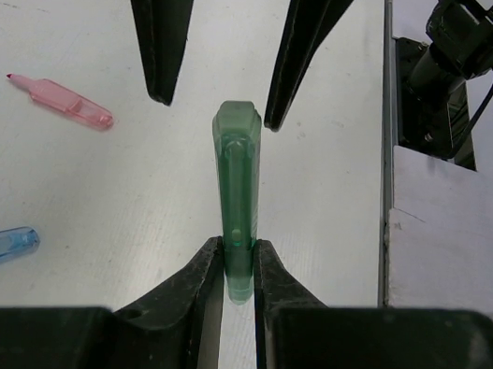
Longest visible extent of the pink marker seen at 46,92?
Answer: Approx. 11.9 centimeters.
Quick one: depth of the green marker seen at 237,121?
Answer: Approx. 10.5 centimeters.
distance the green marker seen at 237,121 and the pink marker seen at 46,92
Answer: Approx. 35.1 centimeters.
